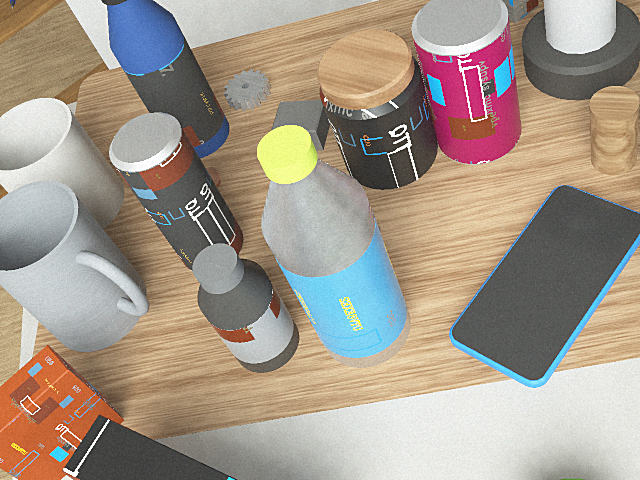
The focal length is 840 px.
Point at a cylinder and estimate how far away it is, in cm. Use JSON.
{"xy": [614, 130], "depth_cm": 57.5}
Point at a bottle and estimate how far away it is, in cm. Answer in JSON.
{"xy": [244, 309], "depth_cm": 53.6}
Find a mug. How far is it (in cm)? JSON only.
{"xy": [63, 163], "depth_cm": 66.1}
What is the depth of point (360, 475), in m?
0.533
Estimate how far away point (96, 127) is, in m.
0.803
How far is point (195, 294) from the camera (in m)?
0.653
